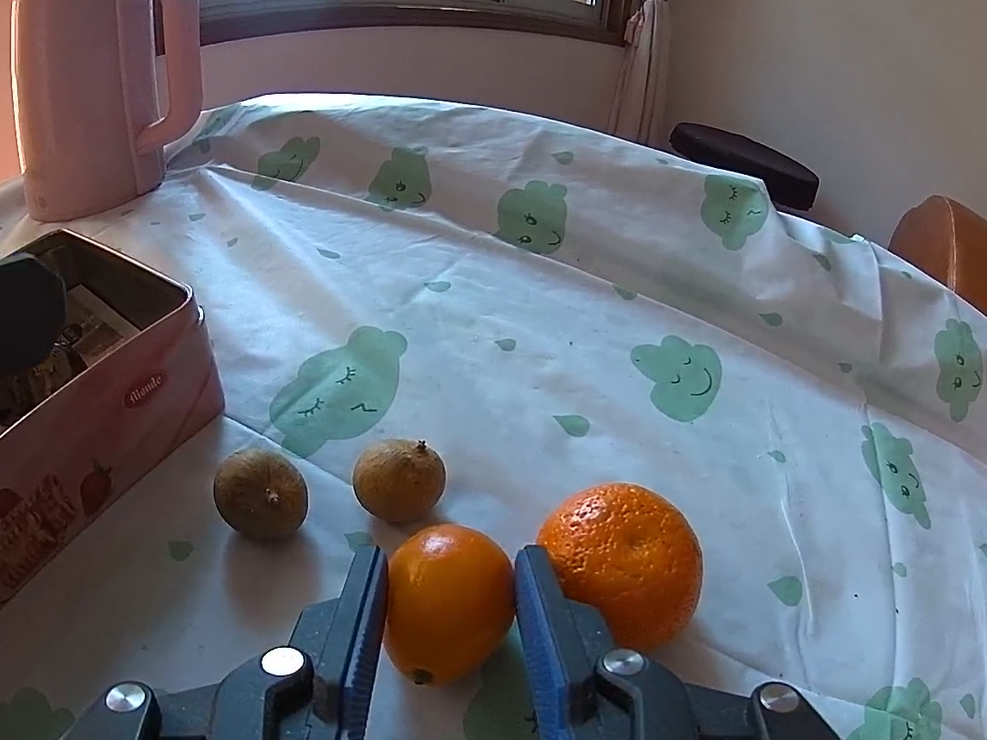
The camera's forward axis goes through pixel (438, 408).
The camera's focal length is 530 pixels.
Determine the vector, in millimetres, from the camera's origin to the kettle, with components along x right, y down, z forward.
[-270, -221, 293]
